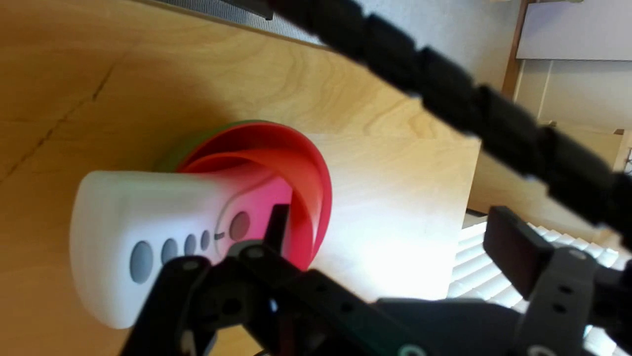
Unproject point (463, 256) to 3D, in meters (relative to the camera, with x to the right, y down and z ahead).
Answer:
(0.436, 0.232, 1.088)

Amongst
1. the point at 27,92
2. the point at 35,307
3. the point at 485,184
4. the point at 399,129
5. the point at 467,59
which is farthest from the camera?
the point at 467,59

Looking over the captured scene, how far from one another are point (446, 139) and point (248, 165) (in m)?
0.32

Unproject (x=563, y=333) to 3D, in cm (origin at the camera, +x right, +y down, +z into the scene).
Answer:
(5.0, 3.1, 7.4)

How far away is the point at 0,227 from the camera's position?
0.18m

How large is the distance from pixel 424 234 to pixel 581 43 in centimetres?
210.0

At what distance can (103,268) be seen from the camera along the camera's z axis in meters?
0.13

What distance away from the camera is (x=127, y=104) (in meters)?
0.20

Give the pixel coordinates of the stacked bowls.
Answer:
(324, 185)

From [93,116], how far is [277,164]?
108 millimetres

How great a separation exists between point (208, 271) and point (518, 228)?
11.1 cm

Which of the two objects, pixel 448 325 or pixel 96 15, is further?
pixel 96 15

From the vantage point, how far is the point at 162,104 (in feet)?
0.71

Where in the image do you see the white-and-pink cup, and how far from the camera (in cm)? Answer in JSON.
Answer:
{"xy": [182, 212], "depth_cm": 14.8}

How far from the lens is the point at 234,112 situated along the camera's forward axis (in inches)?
9.82

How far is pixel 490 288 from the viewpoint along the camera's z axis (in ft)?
2.93

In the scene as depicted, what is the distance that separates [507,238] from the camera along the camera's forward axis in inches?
5.52

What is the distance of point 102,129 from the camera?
0.20 m

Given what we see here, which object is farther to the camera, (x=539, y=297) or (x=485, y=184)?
(x=485, y=184)
